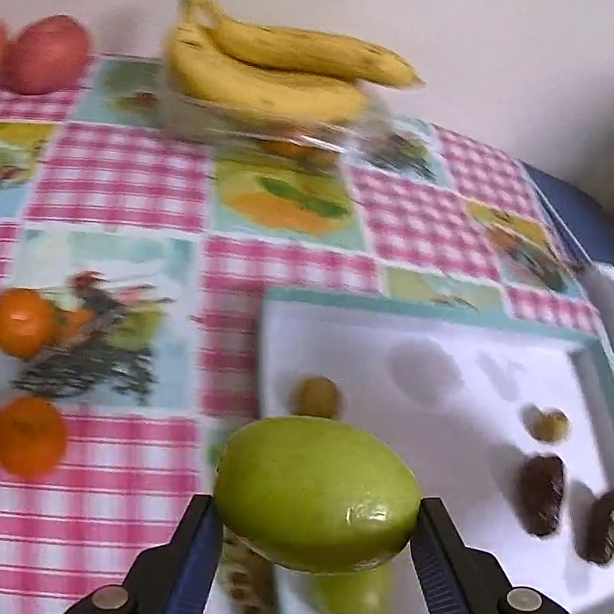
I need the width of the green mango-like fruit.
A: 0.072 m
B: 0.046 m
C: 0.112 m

B: 0.046 m

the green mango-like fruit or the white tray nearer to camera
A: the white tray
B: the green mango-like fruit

B: the green mango-like fruit

